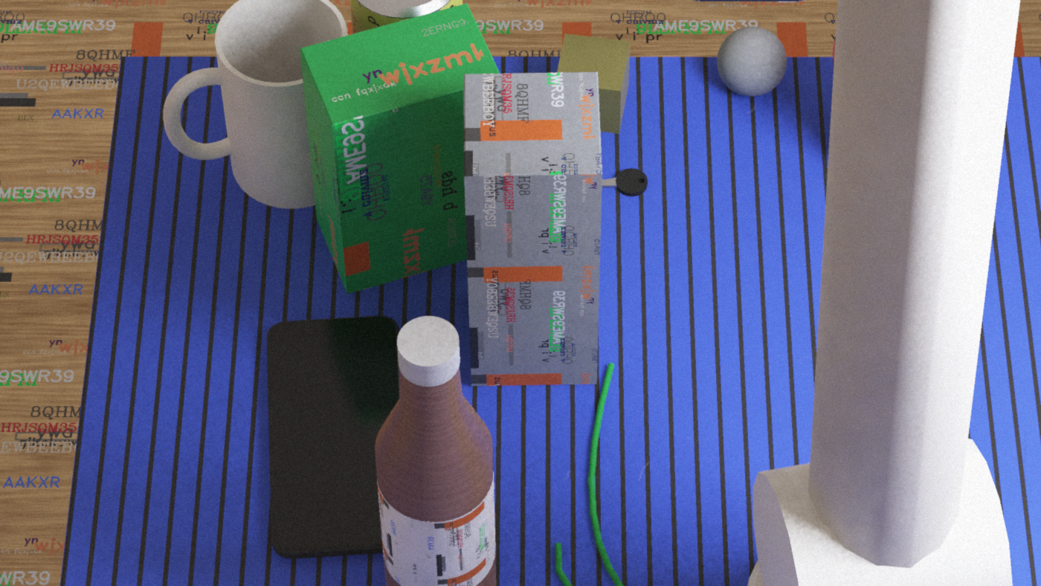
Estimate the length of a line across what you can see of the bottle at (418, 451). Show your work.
Real span ~ 5.9 cm
Edge pixels: (375, 453), (492, 449)
Span in the image = sqrt((492 - 375)**2 + (453 - 449)**2) = 117 px
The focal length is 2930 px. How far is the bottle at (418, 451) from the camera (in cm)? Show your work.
Depth = focal length * real span / span in the image = 2930 * 5.9 / 117 = 147.8 cm
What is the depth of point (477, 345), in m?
1.647
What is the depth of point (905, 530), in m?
1.433
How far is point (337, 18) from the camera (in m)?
1.702
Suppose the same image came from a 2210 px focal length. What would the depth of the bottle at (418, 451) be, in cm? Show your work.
Depth = focal length * real span / span in the image = 2210 * 5.9 / 117 = 111.4 cm
